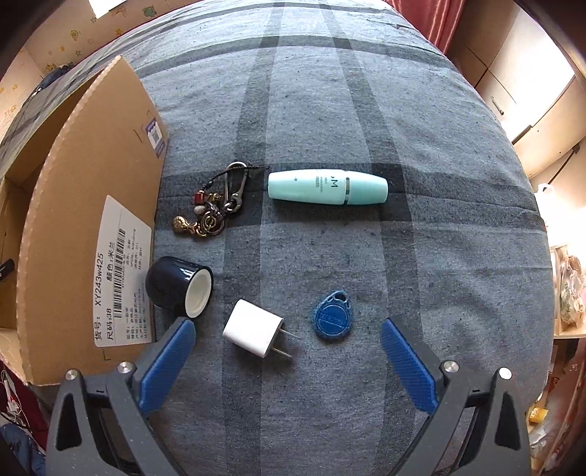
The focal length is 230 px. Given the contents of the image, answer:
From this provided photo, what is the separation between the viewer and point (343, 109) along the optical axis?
0.190 meters

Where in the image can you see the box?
[91,220]

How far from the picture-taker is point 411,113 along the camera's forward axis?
0.188 metres

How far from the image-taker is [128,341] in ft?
0.355

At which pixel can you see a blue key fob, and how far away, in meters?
(333, 320), 0.142 meters

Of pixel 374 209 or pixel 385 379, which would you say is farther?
pixel 374 209

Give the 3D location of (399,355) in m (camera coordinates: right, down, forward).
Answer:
(0.049, 0.045, 0.085)

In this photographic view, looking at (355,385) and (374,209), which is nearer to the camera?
(355,385)

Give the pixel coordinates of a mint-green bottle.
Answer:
(328, 186)

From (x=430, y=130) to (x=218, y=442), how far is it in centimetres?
35.1

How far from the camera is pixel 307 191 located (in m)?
0.152

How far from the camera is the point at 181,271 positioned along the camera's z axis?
128 mm

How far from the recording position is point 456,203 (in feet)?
0.518

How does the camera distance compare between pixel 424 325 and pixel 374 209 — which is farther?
pixel 374 209

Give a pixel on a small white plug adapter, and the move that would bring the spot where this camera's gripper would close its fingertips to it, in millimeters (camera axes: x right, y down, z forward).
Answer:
[255,333], offset (-21, 10, -3)

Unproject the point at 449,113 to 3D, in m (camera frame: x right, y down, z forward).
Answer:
(0.201, -0.176, 0.187)

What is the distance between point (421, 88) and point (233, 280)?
1.068ft

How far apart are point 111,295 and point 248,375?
103 mm

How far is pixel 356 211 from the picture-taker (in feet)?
0.532

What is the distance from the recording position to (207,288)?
0.493 feet

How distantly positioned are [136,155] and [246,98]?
13.5 cm

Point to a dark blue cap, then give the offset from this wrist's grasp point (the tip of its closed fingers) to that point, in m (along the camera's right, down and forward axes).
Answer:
(179, 291), offset (-0.067, -0.014, -0.006)
